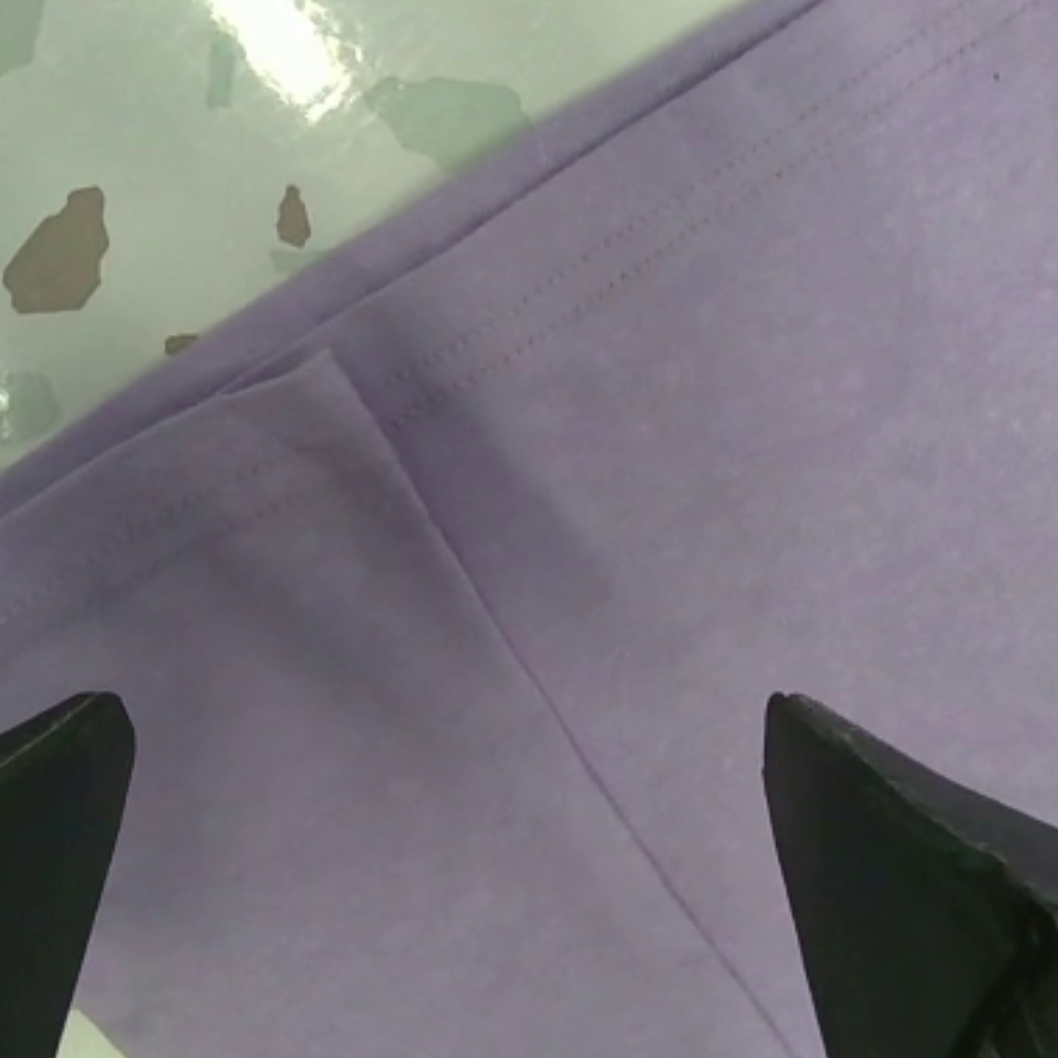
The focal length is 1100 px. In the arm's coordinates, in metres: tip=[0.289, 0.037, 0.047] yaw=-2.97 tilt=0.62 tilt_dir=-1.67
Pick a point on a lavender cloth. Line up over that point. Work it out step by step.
Lavender cloth: at (905, 362)
Going straight down, the gripper lands at: (406, 626)
Error right in the image ≈ 0.089 m
Error up in the image ≈ 0.043 m
Image right, in the arm's axes = (cos(yaw), sin(yaw)) = (cos(-2.97), sin(-2.97)) = (-0.985, -0.171)
Image up, in the arm's axes = (-sin(yaw), cos(yaw)) = (0.171, -0.985)
Move = error right × image right + error up × image up = 0.089 × (-0.985, -0.171) + 0.043 × (0.171, -0.985) = (-0.080, -0.058) m
New position = tip + move = (0.289, 0.037) + (-0.080, -0.058) = (0.209, -0.021) m
Length of the move = √((-0.080)² + (-0.058)²) = 0.099 m
Lined up before the move (within 0.02 m)? 0.099 ≥ 0.02, so no
